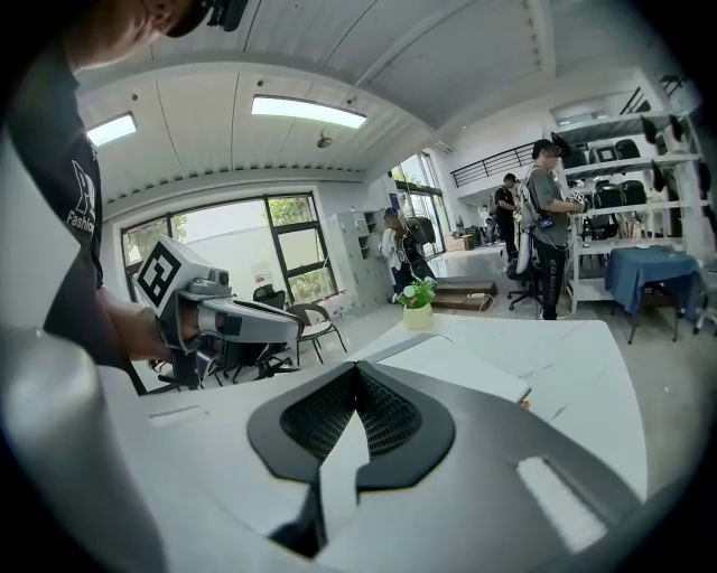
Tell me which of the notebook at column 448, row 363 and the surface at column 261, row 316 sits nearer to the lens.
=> The surface at column 261, row 316.
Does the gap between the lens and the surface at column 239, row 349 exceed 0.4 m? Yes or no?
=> No.
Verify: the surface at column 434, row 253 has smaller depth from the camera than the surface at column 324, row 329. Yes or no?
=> No.
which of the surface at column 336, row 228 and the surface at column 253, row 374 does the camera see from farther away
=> The surface at column 336, row 228.
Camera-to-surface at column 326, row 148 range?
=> 2.31 m.
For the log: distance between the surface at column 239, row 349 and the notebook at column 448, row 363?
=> 0.33 m.
